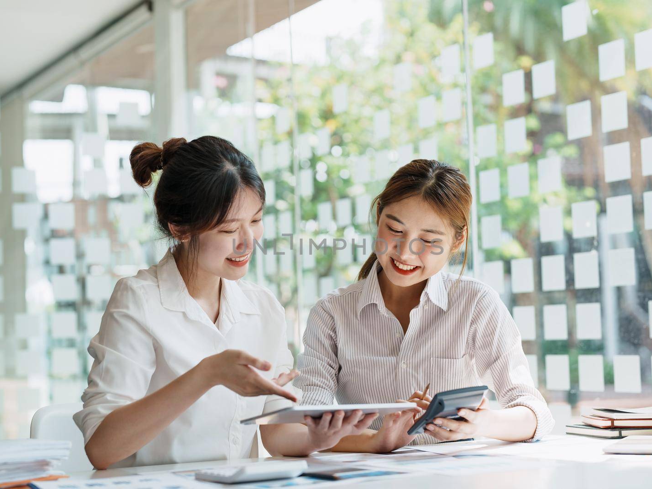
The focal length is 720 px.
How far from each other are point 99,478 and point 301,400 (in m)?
0.60

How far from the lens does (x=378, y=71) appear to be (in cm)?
334

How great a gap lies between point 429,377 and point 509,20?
144 centimetres

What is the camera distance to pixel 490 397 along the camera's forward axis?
282cm

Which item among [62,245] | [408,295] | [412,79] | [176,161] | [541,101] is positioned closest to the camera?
[176,161]

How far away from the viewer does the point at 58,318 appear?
4.04 m

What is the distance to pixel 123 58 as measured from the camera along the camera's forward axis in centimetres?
446

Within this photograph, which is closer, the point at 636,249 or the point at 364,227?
the point at 636,249

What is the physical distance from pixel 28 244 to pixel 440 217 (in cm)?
275

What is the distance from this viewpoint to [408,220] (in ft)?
6.38

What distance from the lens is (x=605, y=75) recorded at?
2281 mm

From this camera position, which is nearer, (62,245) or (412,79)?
(412,79)

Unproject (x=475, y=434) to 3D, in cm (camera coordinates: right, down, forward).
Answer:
(34, 43, 164)

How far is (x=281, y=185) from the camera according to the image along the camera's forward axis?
389 cm

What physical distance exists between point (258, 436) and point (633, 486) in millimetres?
993

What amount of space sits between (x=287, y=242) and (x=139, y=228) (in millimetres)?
1077

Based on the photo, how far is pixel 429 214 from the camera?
195cm

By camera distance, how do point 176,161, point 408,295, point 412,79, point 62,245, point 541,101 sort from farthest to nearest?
point 62,245 > point 412,79 > point 541,101 > point 408,295 > point 176,161

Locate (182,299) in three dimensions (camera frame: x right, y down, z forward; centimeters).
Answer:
(-34, 13, 173)

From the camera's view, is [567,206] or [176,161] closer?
[176,161]

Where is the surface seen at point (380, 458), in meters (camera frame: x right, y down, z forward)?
(0.12, 0.46, 1.56)

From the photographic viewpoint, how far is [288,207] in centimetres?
384

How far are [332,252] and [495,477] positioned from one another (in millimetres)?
2372
